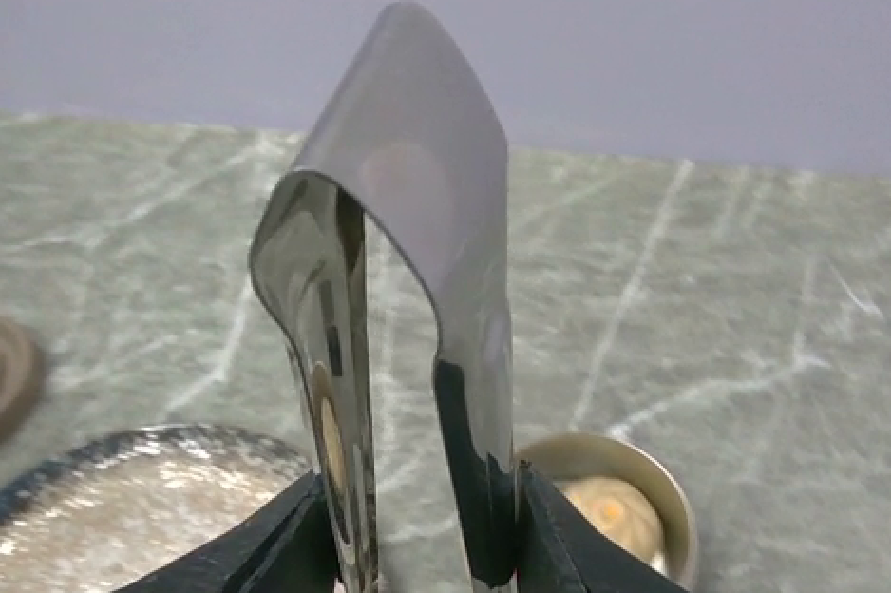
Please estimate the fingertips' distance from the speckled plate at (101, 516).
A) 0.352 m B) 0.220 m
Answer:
A)
